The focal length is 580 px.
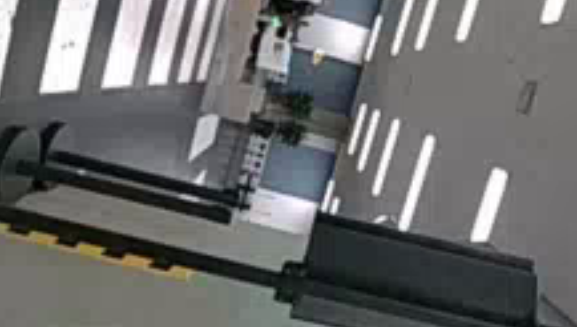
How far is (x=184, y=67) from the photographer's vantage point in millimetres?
4819

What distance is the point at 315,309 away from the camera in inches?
64.12

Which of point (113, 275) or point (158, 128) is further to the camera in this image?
point (158, 128)

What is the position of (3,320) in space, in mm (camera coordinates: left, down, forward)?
(1068, 595, 2297)

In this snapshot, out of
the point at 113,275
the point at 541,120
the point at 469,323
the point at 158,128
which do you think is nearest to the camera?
the point at 469,323

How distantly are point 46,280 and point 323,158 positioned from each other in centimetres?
949.6

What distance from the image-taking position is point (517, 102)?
4.262 meters

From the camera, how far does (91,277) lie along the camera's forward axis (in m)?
2.275

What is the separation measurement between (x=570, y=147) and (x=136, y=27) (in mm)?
2629

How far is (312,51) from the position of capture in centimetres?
1127.4

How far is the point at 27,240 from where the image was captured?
2.258 metres

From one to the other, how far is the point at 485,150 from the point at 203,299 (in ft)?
10.449

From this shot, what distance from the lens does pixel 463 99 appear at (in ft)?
18.257

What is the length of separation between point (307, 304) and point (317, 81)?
9.926 meters

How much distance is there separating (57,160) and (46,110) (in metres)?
0.224

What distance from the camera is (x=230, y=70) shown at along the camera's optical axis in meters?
6.428

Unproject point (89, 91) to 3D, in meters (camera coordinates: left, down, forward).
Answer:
(0.960, -0.351, 2.906)

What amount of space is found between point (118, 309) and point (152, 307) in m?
0.130

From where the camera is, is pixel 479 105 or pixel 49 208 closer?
pixel 49 208

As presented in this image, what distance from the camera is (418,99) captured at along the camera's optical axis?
7464mm

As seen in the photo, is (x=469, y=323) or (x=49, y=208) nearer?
(x=469, y=323)

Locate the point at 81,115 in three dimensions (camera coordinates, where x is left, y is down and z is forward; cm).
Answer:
(99.2, -23.3, 289.3)

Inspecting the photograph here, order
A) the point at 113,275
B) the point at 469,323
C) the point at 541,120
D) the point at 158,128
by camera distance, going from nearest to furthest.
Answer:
the point at 469,323 < the point at 113,275 < the point at 541,120 < the point at 158,128
